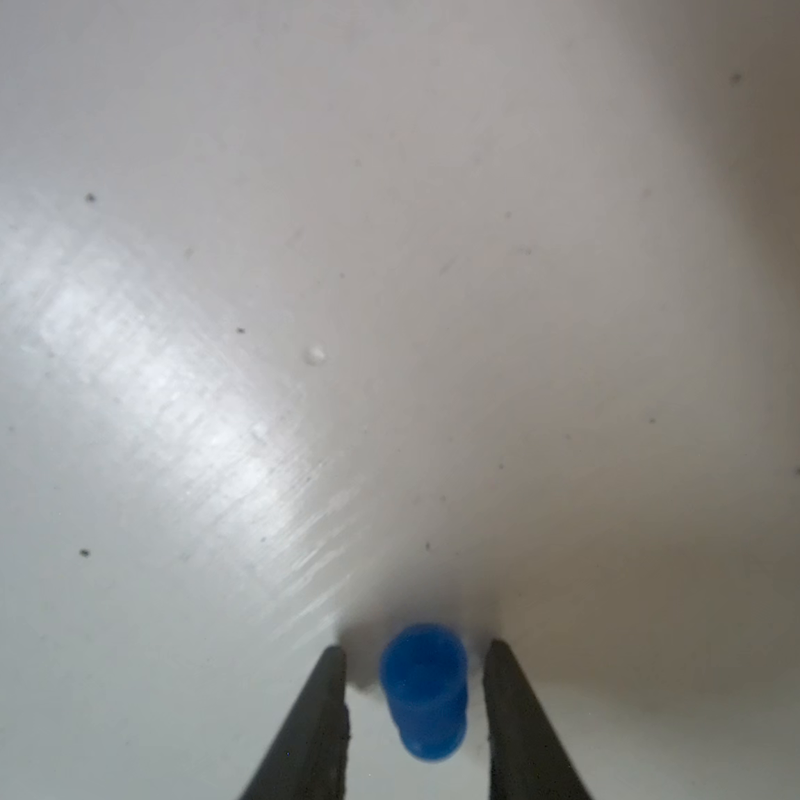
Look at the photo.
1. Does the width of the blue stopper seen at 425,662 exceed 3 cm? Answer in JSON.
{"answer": false}
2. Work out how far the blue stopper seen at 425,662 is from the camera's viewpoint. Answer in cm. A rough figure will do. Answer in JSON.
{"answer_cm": 9}
